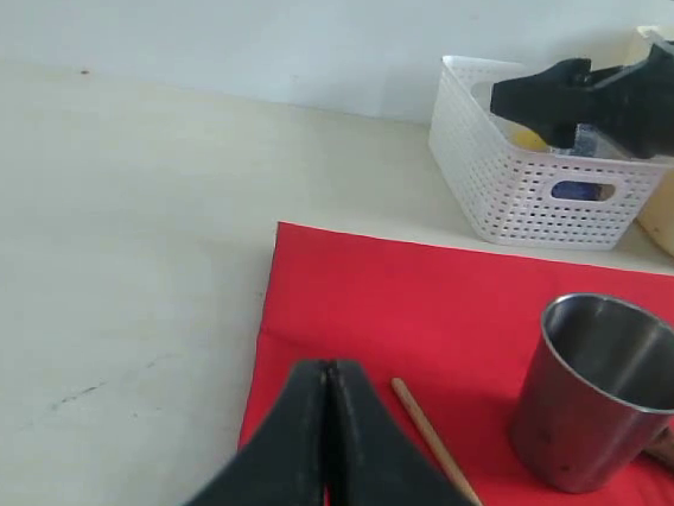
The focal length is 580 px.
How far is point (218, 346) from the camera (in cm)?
35.4
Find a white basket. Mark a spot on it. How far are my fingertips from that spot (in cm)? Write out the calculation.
Where the fingertips would meet: pixel (333, 402), depth ≈ 12.0 cm
White basket: pixel (502, 183), depth ≈ 45.9 cm
Forward = object depth − fingertip depth = 45.9 − 12.0 = 33.9 cm
Right of the fingertips ≈ 13.7 cm
Down from the fingertips ≈ -8.1 cm
Distance = √(forward² + right² + down²) = √(33.9² + 13.7² + (-8.1)²) = 37.5 cm
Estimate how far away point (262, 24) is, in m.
0.615
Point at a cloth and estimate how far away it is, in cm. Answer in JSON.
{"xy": [437, 317], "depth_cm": 38.9}
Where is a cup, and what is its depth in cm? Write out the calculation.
Pixel: (614, 373)
Edge pixels: (513, 446), (664, 322)
Span in the image = √((664 − 513)² + (446 − 322)²) = 195 px
Real span ≈ 10.1 cm
Depth = focal length × real span / span in the image = 580 × 10.1 / 195 = 30.0 cm
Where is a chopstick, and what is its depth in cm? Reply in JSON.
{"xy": [442, 450], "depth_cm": 30.8}
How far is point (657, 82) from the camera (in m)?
0.365
